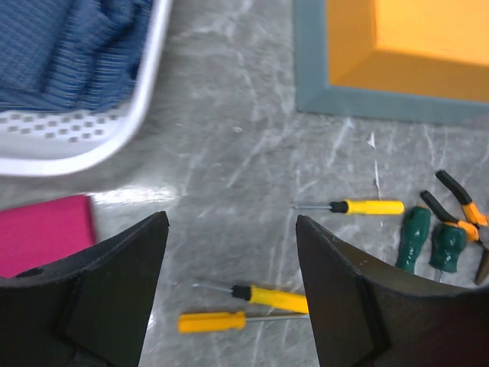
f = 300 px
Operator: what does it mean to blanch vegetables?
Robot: boil them briefly, then chill in ice water
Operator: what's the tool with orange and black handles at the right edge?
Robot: it looks like a pair of pliers.
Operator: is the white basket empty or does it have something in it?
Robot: it has some dark blue fabric in it.
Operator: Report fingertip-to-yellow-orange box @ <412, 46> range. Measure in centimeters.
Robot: 19.8 centimeters
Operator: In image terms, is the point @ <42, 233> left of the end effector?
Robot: yes
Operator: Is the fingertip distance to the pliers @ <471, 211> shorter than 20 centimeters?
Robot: no
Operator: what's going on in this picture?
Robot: a dark gripper is over a grey marbled surface with screwdrivers, pliers, a white basket holding blue fabric, a flat pinkish-red item and an orange and grey box-like object.
